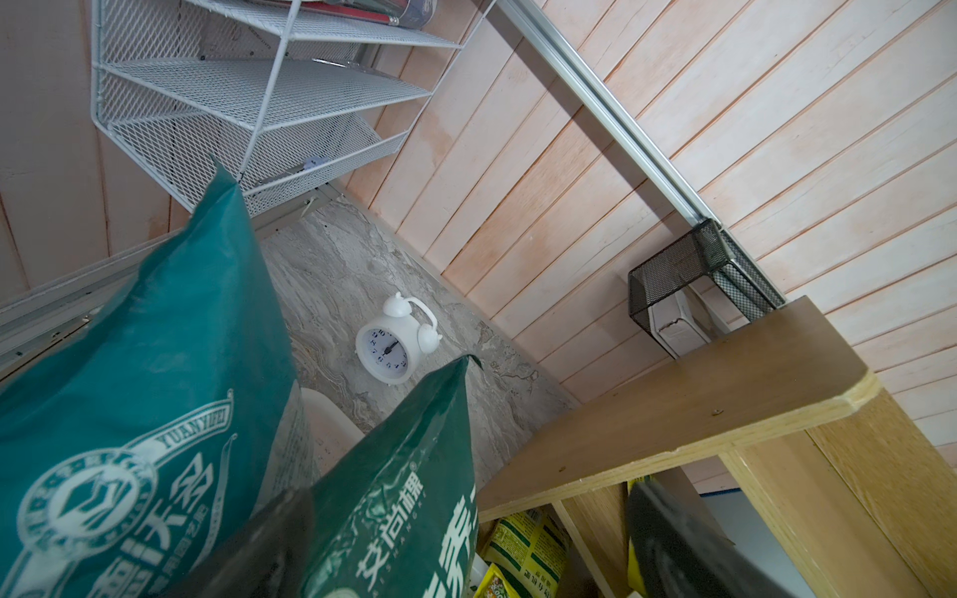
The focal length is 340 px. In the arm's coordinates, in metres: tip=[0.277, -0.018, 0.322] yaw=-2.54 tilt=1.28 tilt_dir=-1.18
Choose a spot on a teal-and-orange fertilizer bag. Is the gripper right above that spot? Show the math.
Teal-and-orange fertilizer bag: at (157, 441)
Spot straight below the gripper: (395, 526)
Error right in the image ≈ -0.079 m
Error up in the image ≈ 0.011 m
Image right, in the arm's axes = (cos(yaw), sin(yaw)) = (cos(-2.54), sin(-2.54)) = (-0.824, -0.566)
Image up, in the arm's axes = (-sin(yaw), cos(yaw)) = (0.566, -0.824)
Move = error right · image right + error up · image up = -0.079 · (-0.824, -0.566) + 0.011 · (0.566, -0.824) = (0.071, 0.036) m
Goal = tip + move = (0.277, -0.018) + (0.071, 0.036) = (0.348, 0.018) m
Length of the move = √(0.071² + 0.036²) = 0.080 m
Lined up (within 0.02 m)? 0.080 ≥ 0.02, so no
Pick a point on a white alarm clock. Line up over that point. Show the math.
White alarm clock: at (394, 341)
Spot straight below the gripper: (395, 526)
Error right in the image ≈ 0.058 m
Error up in the image ≈ 0.226 m
Image right, in the arm's axes = (cos(yaw), sin(yaw)) = (cos(-2.54), sin(-2.54)) = (-0.824, -0.566)
Image up, in the arm's axes = (-sin(yaw), cos(yaw)) = (0.566, -0.824)
Move = error right · image right + error up · image up = 0.058 · (-0.824, -0.566) + 0.226 · (0.566, -0.824) = (0.080, -0.219) m
Goal = tip + move = (0.277, -0.018) + (0.080, -0.219) = (0.357, -0.237) m
Length of the move = √(0.080² + (-0.219)²) = 0.233 m
Lined up before the move (within 0.02 m)? 0.233 ≥ 0.02, so no
